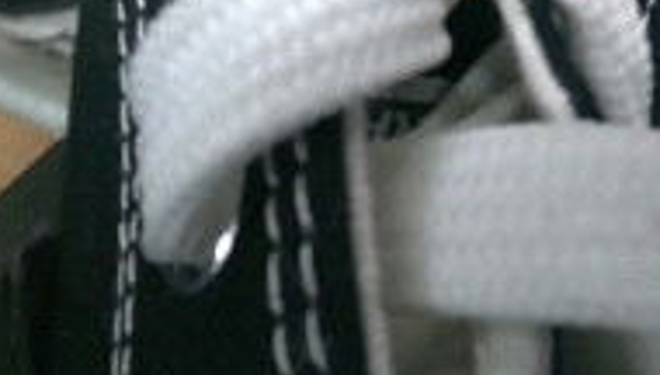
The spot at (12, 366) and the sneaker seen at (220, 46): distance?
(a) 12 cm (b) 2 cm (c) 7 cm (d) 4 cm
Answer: d
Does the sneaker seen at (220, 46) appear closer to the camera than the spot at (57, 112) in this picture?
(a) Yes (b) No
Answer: a
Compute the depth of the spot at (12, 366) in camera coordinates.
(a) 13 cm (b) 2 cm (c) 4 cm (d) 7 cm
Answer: d
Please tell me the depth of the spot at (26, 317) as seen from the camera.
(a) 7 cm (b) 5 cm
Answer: a
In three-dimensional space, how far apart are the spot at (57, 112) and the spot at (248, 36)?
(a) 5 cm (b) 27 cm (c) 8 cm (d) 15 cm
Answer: d
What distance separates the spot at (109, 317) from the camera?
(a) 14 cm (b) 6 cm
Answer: b
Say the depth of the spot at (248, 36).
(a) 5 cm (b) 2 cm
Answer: a
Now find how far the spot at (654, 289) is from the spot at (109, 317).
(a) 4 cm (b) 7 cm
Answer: a
